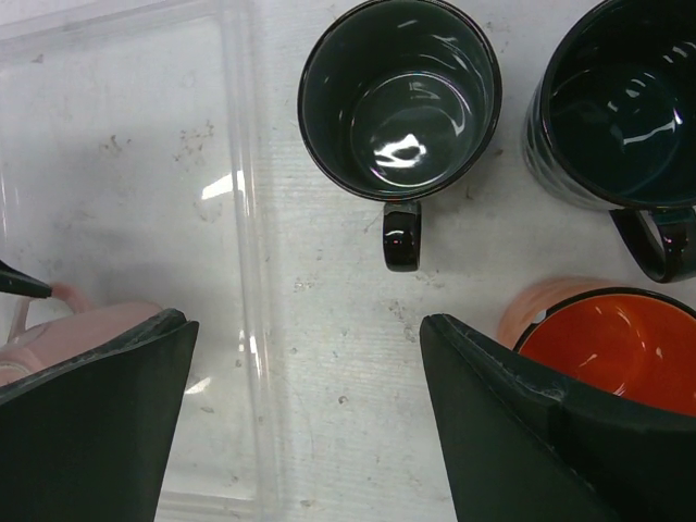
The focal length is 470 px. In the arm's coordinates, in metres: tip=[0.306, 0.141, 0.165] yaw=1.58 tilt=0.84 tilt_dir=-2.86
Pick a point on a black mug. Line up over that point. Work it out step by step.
Black mug: at (399, 87)
Where the gripper would land: (381, 271)
Error right in the picture: about 0.012 m
Error up in the picture: about 0.112 m
Picture right, in the arm's axes = (cos(yaw), sin(yaw)) = (cos(1.58), sin(1.58)) = (-0.009, 1.000)
Picture up, in the arm's axes = (-sin(yaw), cos(yaw)) = (-1.000, -0.009)
Move = error right * picture right + error up * picture up = 0.012 * (-0.009, 1.000) + 0.112 * (-1.000, -0.009) = (-0.112, 0.011) m
Goal = tip + move = (0.306, 0.141) + (-0.112, 0.011) = (0.194, 0.152) m
Distance to move = sqrt((-0.112)^2 + 0.011^2) = 0.113 m
Lined up before the move (within 0.02 m)? 0.113 >= 0.02, so no
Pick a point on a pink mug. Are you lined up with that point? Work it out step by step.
Pink mug: at (44, 345)
Where the gripper would land: (381, 271)
Error right in the picture: about -0.167 m
Error up in the picture: about -0.034 m
Picture right, in the arm's axes = (cos(yaw), sin(yaw)) = (cos(1.58), sin(1.58)) = (-0.009, 1.000)
Picture up, in the arm's axes = (-sin(yaw), cos(yaw)) = (-1.000, -0.009)
Move = error right * picture right + error up * picture up = -0.167 * (-0.009, 1.000) + (-0.034) * (-1.000, -0.009) = (0.036, -0.167) m
Goal = tip + move = (0.306, 0.141) + (0.036, -0.167) = (0.342, -0.026) m
Distance to move = sqrt(0.036^2 + (-0.167)^2) = 0.171 m
Lined up (within 0.02 m)? 0.171 >= 0.02, so no
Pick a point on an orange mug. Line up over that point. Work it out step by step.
Orange mug: at (613, 334)
Where the gripper would land: (381, 271)
Error right in the picture: about 0.133 m
Error up in the picture: about -0.032 m
Picture right, in the arm's axes = (cos(yaw), sin(yaw)) = (cos(1.58), sin(1.58)) = (-0.009, 1.000)
Picture up, in the arm's axes = (-sin(yaw), cos(yaw)) = (-1.000, -0.009)
Move = error right * picture right + error up * picture up = 0.133 * (-0.009, 1.000) + (-0.032) * (-1.000, -0.009) = (0.031, 0.133) m
Goal = tip + move = (0.306, 0.141) + (0.031, 0.133) = (0.337, 0.274) m
Distance to move = sqrt(0.031^2 + 0.133^2) = 0.137 m
Lined up before the move (within 0.02 m)? 0.137 >= 0.02, so no
